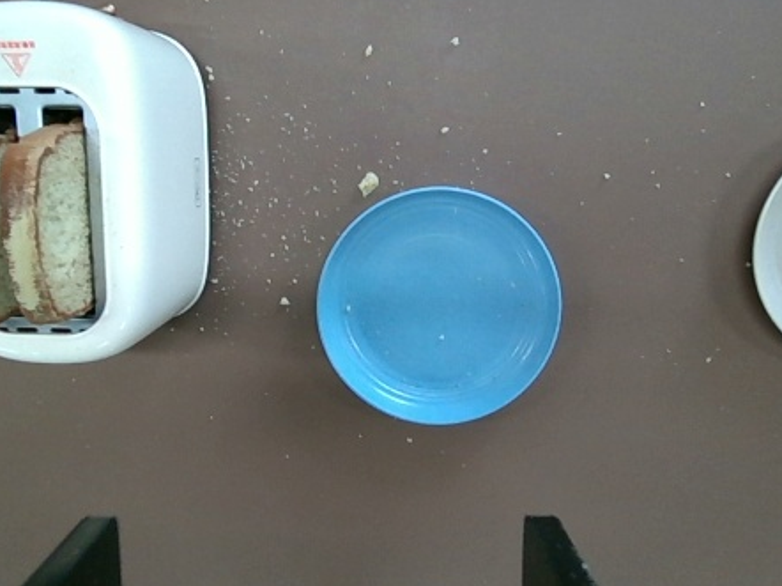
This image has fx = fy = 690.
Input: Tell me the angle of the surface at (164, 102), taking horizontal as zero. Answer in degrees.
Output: approximately 89 deg
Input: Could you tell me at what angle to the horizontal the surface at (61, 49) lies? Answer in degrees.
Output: approximately 5 deg
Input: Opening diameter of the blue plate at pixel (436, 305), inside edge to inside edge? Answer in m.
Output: approximately 0.185 meters
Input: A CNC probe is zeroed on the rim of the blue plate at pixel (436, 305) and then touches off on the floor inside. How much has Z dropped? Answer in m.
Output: approximately 0.018 meters
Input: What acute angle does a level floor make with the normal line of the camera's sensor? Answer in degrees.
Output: approximately 78 deg
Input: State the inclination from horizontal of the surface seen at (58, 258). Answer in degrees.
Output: approximately 88 deg
